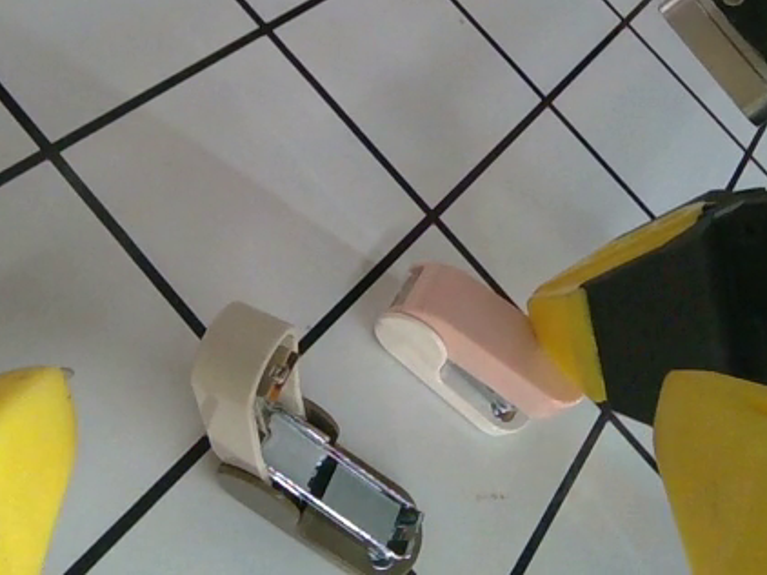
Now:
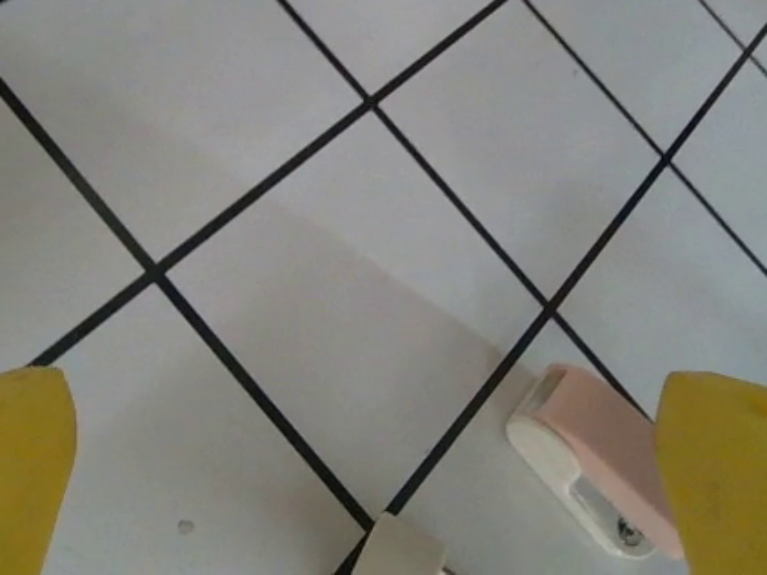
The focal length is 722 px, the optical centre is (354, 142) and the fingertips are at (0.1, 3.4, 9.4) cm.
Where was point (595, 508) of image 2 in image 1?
[465, 388]
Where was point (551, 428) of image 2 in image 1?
[418, 319]
